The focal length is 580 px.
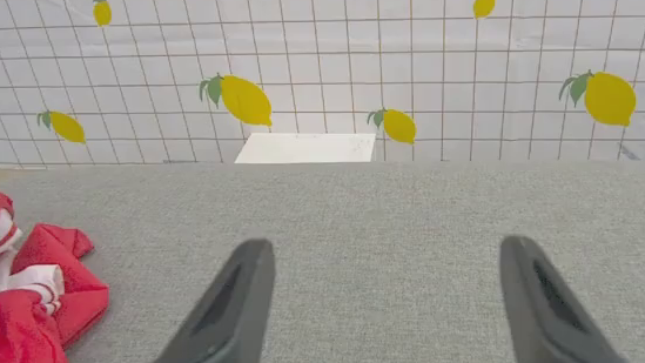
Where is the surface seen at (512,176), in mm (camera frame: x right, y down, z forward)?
(141, -4, 422)

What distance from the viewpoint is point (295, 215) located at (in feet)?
1.31

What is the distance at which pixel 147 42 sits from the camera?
0.98 m

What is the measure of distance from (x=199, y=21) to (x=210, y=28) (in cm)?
2.1

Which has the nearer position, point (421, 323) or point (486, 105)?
point (421, 323)

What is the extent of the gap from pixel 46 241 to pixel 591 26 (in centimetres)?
80.4

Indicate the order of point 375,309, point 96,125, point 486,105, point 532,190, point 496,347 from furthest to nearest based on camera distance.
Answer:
point 96,125, point 486,105, point 532,190, point 375,309, point 496,347

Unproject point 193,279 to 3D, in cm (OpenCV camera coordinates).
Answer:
(-7.7, 5.8, 34.8)

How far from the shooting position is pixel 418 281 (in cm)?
32.1

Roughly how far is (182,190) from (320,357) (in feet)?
0.71

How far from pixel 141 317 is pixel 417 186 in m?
0.21

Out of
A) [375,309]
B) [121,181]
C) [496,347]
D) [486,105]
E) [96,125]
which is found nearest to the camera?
[496,347]

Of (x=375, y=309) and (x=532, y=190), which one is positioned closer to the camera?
(x=375, y=309)

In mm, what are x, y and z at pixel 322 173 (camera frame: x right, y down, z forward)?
(0, -7, 454)

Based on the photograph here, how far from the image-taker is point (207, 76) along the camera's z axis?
100.2cm

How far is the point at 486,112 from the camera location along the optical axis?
952mm

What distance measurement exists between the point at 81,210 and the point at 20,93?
0.75 metres

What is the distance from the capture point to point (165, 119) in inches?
41.70

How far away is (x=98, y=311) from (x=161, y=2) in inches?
28.43

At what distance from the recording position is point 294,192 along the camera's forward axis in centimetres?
42.8

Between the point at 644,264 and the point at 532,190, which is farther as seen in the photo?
the point at 532,190

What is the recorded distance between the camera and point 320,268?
34.1 centimetres

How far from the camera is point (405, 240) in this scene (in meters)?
0.36
